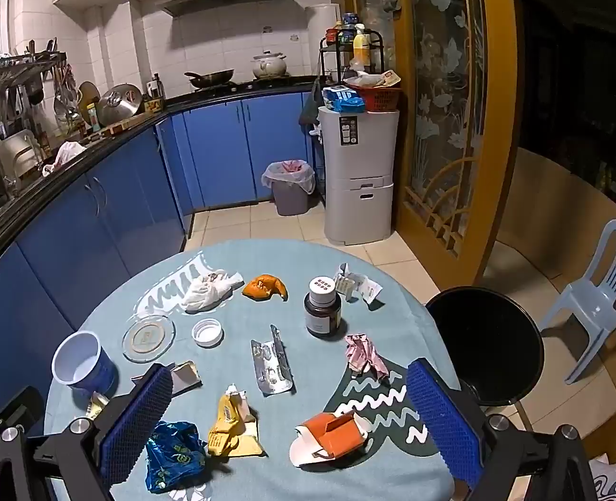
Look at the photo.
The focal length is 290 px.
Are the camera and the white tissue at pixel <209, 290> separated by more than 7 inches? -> yep
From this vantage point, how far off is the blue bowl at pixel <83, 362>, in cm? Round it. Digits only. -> 30
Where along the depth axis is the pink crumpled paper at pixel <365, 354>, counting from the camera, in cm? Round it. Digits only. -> 31
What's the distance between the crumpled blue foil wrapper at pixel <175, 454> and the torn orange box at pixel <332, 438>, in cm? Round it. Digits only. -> 14
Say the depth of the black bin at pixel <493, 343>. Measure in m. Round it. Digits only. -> 0.44
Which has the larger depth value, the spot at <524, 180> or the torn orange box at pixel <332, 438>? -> spot at <524, 180>
